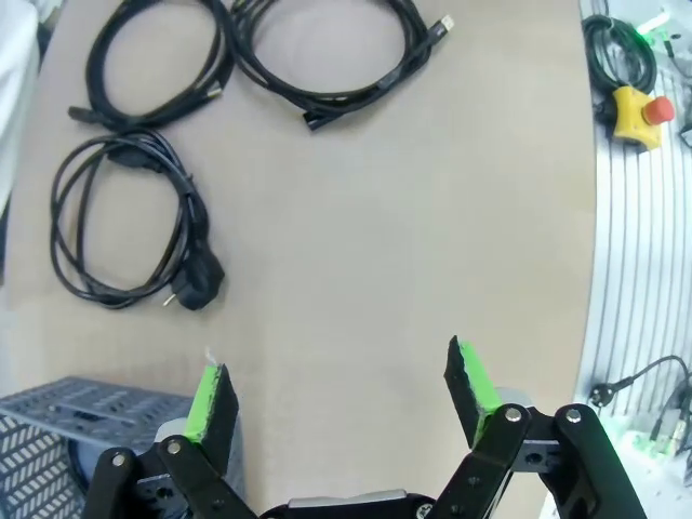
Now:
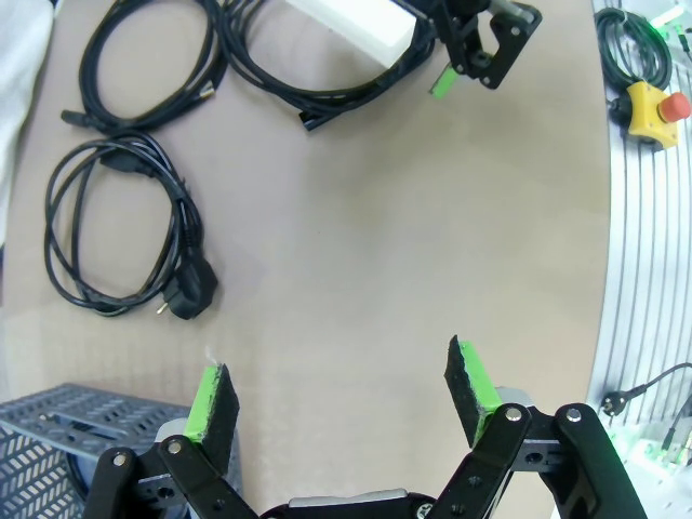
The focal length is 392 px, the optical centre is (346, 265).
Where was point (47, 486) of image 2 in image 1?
[48, 480]
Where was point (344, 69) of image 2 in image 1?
[345, 72]
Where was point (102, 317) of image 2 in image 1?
[107, 309]
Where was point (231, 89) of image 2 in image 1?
[238, 89]
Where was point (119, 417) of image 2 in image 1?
[125, 408]
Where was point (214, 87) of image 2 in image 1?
[221, 86]
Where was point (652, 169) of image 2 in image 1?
[637, 169]
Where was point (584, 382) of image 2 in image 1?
[573, 375]
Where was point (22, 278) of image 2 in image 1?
[24, 272]
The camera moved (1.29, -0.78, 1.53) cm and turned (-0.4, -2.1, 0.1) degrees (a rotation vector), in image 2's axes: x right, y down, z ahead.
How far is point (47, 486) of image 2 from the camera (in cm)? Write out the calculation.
Same point in image 1: (48, 480)
Lens distortion: too large to triangulate
Depth by eye ≈ 26.1 cm
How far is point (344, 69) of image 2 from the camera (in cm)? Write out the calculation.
Same point in image 1: (345, 72)
Lens distortion: too large to triangulate
Depth by eye ≈ 29.7 cm
